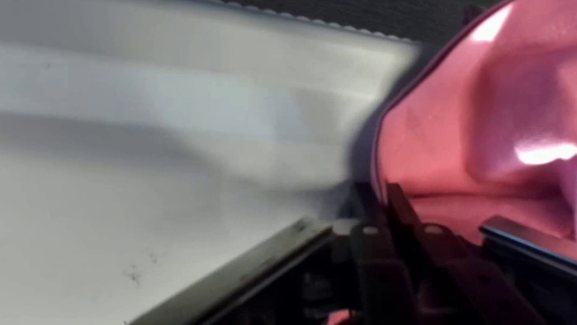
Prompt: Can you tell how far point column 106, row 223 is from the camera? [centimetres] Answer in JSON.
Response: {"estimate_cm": 14.6}

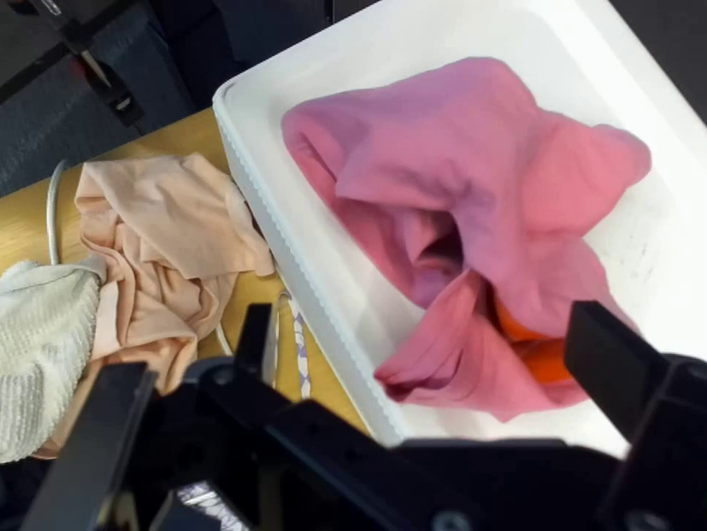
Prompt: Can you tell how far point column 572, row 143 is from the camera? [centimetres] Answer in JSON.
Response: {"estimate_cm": 29.2}

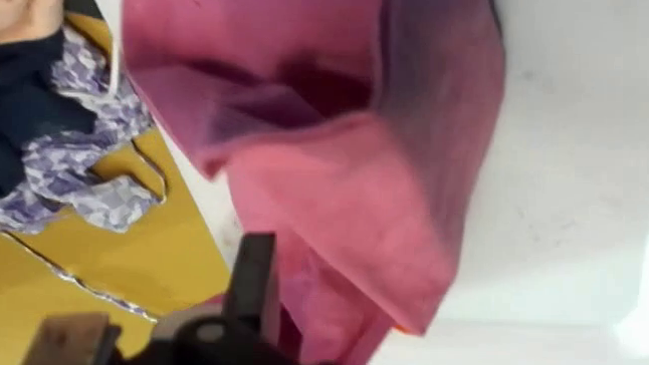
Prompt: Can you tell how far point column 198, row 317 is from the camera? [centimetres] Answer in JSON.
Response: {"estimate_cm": 11.9}

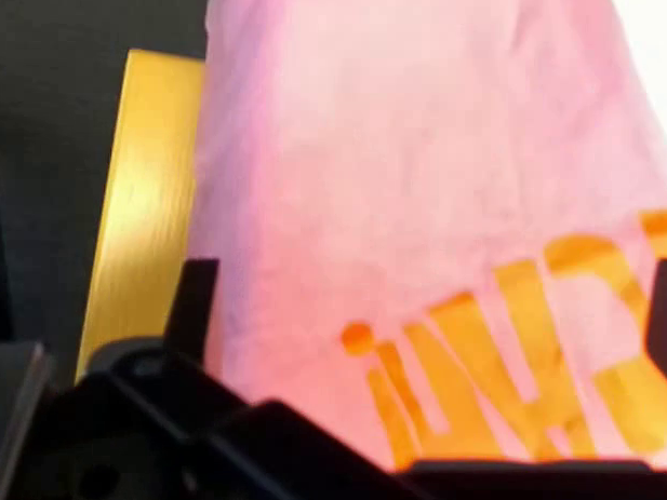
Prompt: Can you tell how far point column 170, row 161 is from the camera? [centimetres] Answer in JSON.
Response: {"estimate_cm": 43.6}

